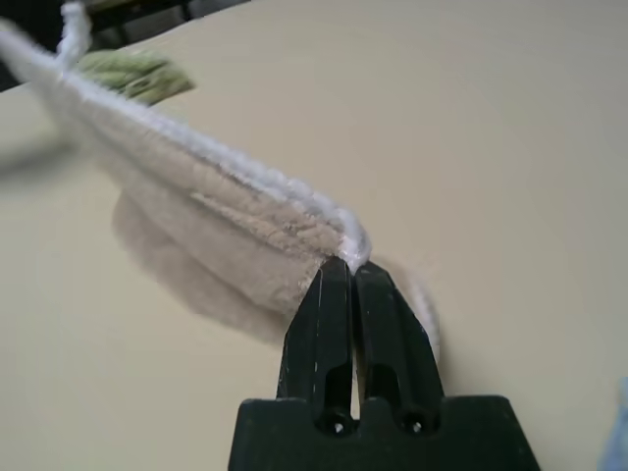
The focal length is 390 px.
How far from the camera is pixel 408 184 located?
341 millimetres

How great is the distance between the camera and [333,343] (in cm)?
8.7

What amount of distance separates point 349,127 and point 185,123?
7.83 inches

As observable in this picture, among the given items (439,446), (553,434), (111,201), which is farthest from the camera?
(111,201)

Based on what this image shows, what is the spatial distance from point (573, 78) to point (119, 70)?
21.93 inches

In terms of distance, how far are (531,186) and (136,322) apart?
32.5 cm

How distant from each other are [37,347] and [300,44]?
21.31 inches

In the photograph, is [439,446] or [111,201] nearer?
[439,446]

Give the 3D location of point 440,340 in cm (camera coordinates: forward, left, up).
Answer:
(23.5, -8.0, -6.4)

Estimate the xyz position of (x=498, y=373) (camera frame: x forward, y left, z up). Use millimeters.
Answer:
(217, -107, -77)

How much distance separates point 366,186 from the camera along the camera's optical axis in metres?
0.345

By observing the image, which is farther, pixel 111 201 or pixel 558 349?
pixel 111 201

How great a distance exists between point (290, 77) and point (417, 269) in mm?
361

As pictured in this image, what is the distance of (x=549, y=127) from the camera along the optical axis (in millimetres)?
380

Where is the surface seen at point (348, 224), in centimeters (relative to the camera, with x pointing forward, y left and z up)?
(13.7, -1.4, 0.4)

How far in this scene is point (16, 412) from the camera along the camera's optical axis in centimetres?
23.1

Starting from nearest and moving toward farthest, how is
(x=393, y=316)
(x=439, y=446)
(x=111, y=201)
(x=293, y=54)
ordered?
(x=439, y=446) < (x=393, y=316) < (x=111, y=201) < (x=293, y=54)

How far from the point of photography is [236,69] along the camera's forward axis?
1.856 ft

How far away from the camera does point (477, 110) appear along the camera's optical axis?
1.363 feet

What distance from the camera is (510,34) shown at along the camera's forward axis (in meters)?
0.547

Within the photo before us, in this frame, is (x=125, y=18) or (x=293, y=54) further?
(x=125, y=18)

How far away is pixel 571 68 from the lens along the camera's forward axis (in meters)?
0.459

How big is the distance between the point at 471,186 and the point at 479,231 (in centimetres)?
5.3
